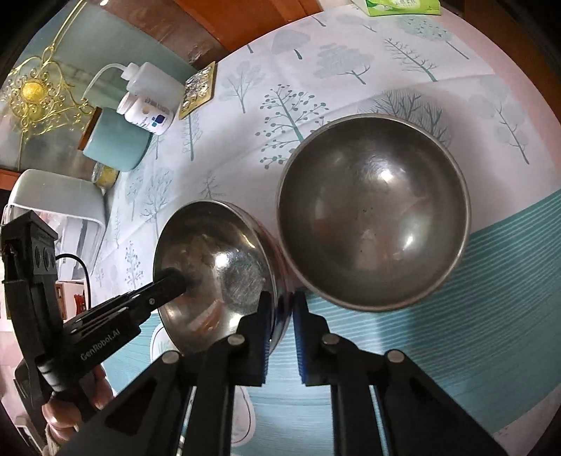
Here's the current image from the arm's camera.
Operator: Quick one: depth of the spot at pixel (x=458, y=249)? Answer in inches.
Robot: ~3.1 inches
Operator: What's the camera depth reading for the spot at pixel (x=379, y=150)? Answer in inches.
Robot: ~4.2 inches
Operator: Distance from camera: which is greater, the spot at pixel (x=167, y=93) or the spot at pixel (x=276, y=290)?
Robot: The spot at pixel (x=167, y=93)
Operator: What depth does the camera see the spot at pixel (x=154, y=288) at? Answer in inches.
Robot: ~5.7 inches
Operator: Estimate how far from the lens the spot at pixel (x=352, y=157) is. Answer in inches.
Robot: ~4.5 inches
Operator: From the camera, how far is the spot at pixel (x=419, y=296)? Answer in inches.
Robot: ~3.4 inches
Operator: Report the point-to-point distance between the spot at pixel (x=154, y=288) and the spot at pixel (x=379, y=150). Answer in inches.
Robot: ~7.3 inches
